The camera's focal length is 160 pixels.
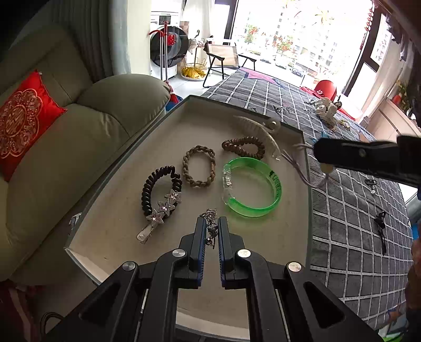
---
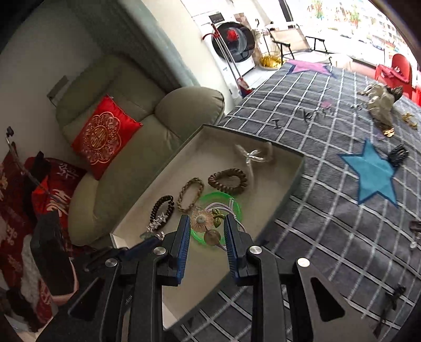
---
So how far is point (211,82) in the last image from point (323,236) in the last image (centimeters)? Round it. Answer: roughly 115 cm
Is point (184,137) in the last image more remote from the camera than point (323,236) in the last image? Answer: yes
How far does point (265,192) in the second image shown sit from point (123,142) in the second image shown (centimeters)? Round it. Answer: roughly 79 cm
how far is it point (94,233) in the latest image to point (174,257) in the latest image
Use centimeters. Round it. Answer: roughly 70 cm
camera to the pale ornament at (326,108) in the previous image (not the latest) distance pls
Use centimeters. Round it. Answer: roughly 37 cm
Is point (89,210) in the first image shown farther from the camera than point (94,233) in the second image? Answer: no
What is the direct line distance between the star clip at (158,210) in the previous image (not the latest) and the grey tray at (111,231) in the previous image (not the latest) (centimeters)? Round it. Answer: roughly 6 cm
